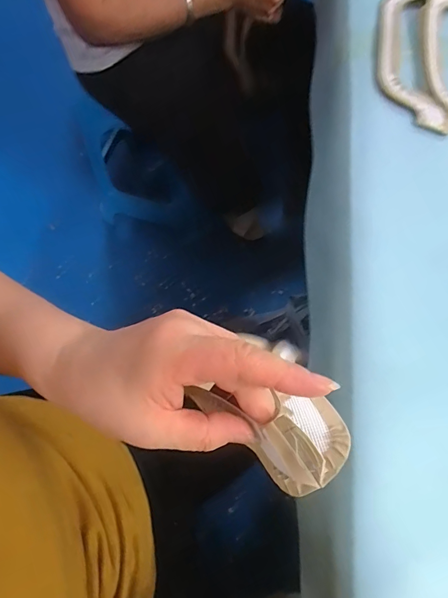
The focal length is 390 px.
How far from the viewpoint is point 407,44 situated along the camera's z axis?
49.5 centimetres

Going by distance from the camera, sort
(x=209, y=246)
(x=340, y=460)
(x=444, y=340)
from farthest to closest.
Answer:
(x=209, y=246), (x=444, y=340), (x=340, y=460)

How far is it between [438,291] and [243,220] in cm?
80.9

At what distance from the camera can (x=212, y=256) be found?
122.3 cm

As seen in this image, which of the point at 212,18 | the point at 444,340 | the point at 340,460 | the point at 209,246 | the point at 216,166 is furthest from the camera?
the point at 209,246

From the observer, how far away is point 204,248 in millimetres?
1217

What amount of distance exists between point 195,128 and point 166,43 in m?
0.216

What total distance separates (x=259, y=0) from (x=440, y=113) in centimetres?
36.2

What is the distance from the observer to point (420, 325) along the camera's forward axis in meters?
0.403

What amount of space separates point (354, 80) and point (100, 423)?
471 millimetres

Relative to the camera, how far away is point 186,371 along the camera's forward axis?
174mm

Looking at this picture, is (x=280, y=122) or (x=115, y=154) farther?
(x=115, y=154)

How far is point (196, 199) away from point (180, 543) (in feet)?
2.926

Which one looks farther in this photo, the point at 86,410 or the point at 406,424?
the point at 406,424

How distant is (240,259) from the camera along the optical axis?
1.215 meters

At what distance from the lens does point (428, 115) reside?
45.1 centimetres

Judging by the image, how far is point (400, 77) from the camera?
18.50 inches

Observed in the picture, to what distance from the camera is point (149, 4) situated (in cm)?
63.7

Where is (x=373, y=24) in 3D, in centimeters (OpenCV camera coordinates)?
(18.9, -34.5, 51.4)

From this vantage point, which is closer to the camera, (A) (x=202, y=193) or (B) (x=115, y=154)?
(A) (x=202, y=193)

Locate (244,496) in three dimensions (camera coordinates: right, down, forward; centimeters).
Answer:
(5.0, 48.4, 91.1)

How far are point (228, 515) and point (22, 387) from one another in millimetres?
772

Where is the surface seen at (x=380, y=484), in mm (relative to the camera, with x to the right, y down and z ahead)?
(169, 201, 401)
